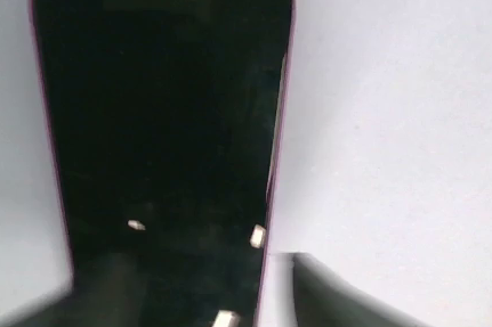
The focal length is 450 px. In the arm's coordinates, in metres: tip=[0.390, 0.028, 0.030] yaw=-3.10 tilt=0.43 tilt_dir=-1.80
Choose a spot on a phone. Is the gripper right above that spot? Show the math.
Phone: pixel (164, 54)
Where the gripper would land: (201, 247)
Offset right in the picture ≈ -0.010 m
Offset up in the picture ≈ 0.066 m
Picture right, in the arm's axes = (cos(yaw), sin(yaw)) = (cos(-3.10), sin(-3.10)) = (-0.999, -0.042)
Picture up, in the arm's axes = (-sin(yaw), cos(yaw)) = (0.042, -0.999)
Move = offset right · picture right + offset up · picture up = -0.010 · (-0.999, -0.042) + 0.066 · (0.042, -0.999) = (0.013, -0.066) m
New position = tip + move = (0.390, 0.028) + (0.013, -0.066) = (0.403, -0.038) m
Length of the move = √(0.013² + (-0.066)²) = 0.067 m
Lined up (within 0.02 m)? 0.067 ≥ 0.02, so no
